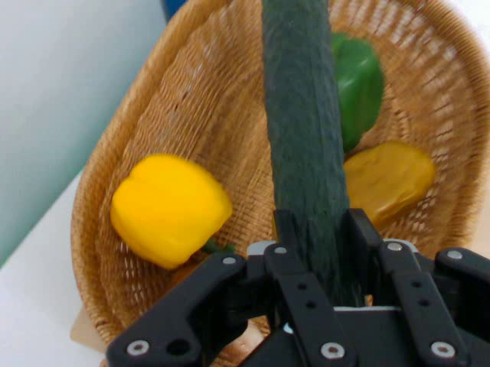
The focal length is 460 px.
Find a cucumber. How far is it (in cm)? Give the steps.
Pixel: (302, 99)
Edges: (271, 157), (342, 149)
Size in the image = √((342 - 271)² + (157 - 149)²) = 71 px
True size ≈ 3.1 cm
Depth = focal length × true size / size in the image = 460 × 3.1 / 71 = 20.1 cm
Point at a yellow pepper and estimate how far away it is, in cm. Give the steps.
Pixel: (171, 204)
Edges: (128, 246), (204, 169)
Size in the image = √((204 - 128)² + (246 - 169)²) = 108 px
True size ≈ 7.8 cm
Depth = focal length × true size / size in the image = 460 × 7.8 / 108 = 33.2 cm
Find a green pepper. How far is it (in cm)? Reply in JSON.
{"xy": [360, 76], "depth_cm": 34.2}
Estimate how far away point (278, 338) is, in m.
0.107
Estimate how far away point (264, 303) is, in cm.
14.8
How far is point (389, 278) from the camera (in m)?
0.126
